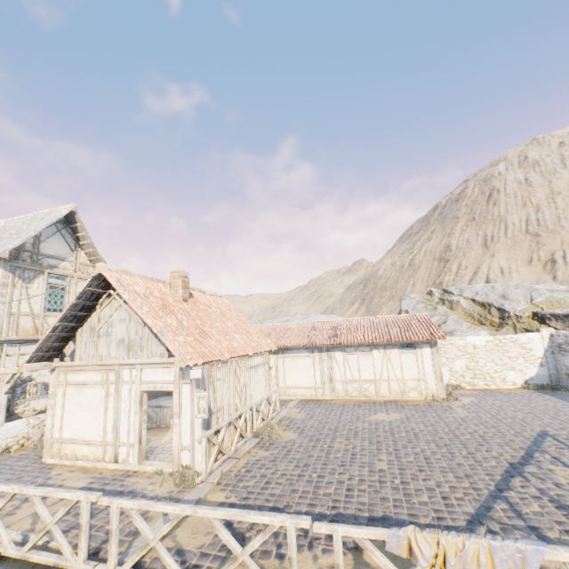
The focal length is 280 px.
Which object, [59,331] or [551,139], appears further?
[551,139]

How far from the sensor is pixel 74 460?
889 centimetres

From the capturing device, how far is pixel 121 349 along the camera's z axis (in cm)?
898

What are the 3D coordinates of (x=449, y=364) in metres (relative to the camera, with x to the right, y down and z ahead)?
(9.96, 4.86, 17.19)

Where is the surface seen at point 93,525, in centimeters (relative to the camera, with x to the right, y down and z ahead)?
(-388, 491, 578)

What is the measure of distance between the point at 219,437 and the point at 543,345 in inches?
719

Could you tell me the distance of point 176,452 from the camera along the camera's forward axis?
796 cm

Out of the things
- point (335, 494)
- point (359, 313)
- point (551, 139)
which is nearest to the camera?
point (335, 494)

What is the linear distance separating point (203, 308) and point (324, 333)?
7886mm

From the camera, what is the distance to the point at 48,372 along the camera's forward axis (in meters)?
12.2

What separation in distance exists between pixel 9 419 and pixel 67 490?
29.4 feet

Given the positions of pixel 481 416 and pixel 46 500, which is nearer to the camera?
pixel 46 500

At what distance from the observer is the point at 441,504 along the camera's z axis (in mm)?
5848

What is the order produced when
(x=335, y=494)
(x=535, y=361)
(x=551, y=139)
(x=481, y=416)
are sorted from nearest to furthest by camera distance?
1. (x=335, y=494)
2. (x=481, y=416)
3. (x=535, y=361)
4. (x=551, y=139)

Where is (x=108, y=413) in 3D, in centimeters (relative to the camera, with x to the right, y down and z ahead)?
(-550, 403, 887)

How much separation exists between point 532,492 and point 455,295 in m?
20.4

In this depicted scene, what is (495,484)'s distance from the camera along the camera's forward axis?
254 inches

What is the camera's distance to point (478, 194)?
212ft

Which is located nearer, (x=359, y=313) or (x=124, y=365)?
(x=124, y=365)

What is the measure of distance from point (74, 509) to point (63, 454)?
11.5ft

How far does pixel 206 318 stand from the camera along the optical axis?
36.6 ft

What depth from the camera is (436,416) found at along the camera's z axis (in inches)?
461

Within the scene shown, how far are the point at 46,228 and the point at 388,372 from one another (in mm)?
17821
